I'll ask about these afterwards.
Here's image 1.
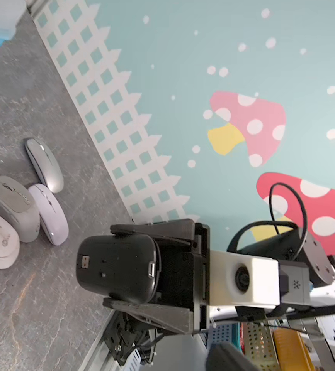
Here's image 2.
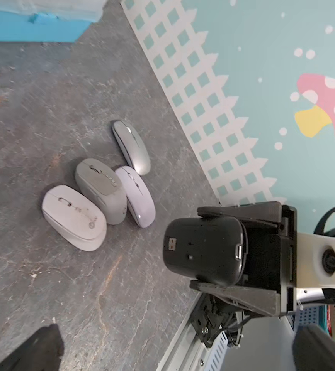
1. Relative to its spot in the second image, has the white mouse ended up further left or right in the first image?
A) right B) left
B
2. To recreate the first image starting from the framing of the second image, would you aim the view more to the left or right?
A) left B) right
B
